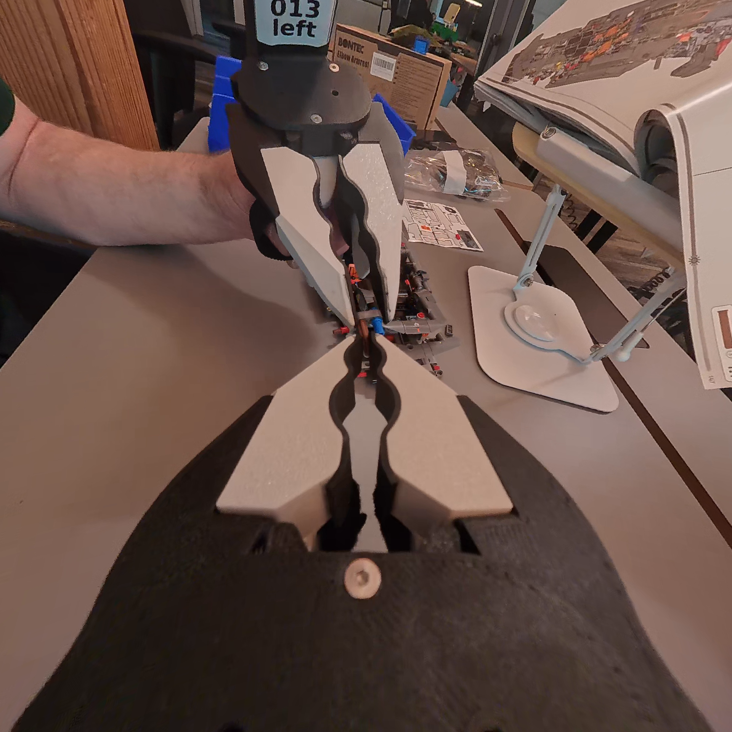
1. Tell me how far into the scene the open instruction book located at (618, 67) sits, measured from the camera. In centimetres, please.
26.5cm
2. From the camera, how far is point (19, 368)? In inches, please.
8.9in
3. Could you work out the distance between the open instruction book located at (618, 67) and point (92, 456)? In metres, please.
0.511m
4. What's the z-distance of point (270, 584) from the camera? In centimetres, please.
4.8cm
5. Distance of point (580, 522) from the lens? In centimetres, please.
6.2cm
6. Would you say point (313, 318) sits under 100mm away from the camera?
No
